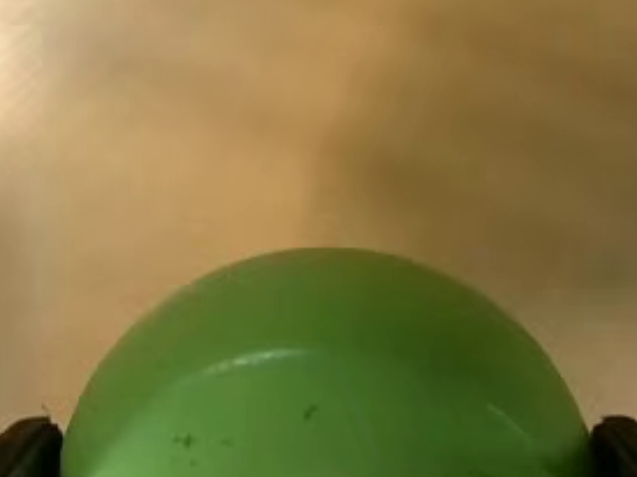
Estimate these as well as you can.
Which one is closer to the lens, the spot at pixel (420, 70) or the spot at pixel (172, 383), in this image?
The spot at pixel (172, 383).
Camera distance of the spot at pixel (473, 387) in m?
0.08 m.
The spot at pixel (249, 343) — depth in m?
0.08 m.
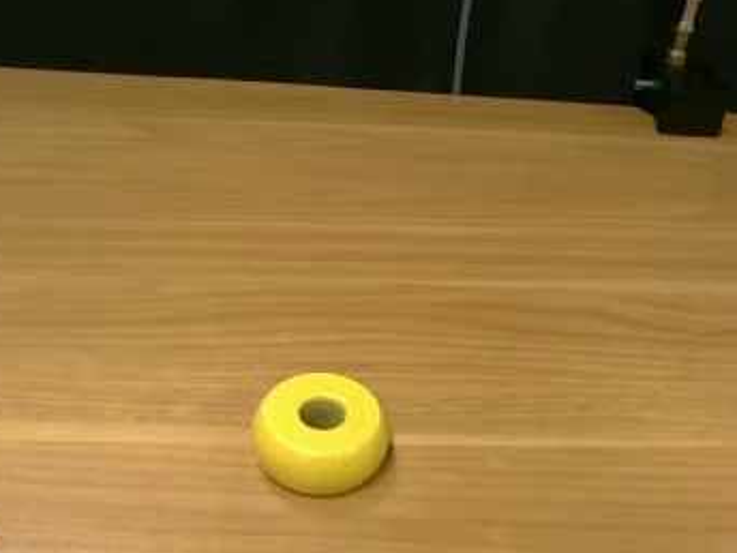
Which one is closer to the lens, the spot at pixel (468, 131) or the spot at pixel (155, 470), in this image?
The spot at pixel (155, 470).
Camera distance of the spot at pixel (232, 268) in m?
0.40 m.
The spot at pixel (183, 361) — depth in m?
0.34 m.
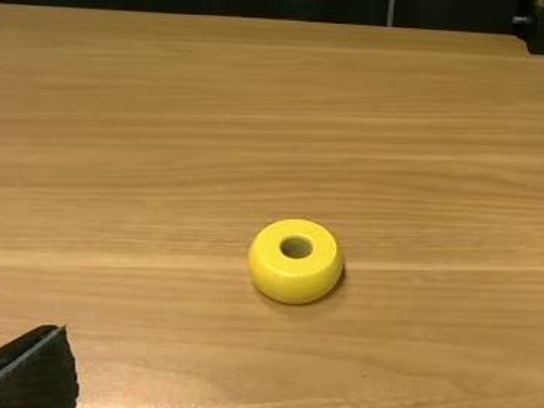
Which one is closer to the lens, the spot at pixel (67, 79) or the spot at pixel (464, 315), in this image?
The spot at pixel (464, 315).
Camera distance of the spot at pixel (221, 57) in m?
0.52 m.
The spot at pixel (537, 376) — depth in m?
0.26 m.
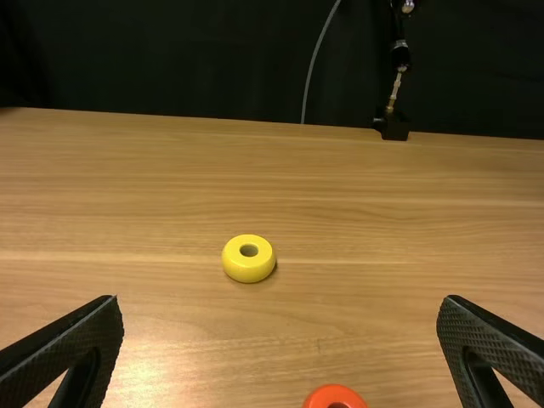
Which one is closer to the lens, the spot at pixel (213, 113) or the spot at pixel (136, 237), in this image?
The spot at pixel (136, 237).
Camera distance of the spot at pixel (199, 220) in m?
0.36 m.
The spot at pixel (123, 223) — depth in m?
0.34 m.
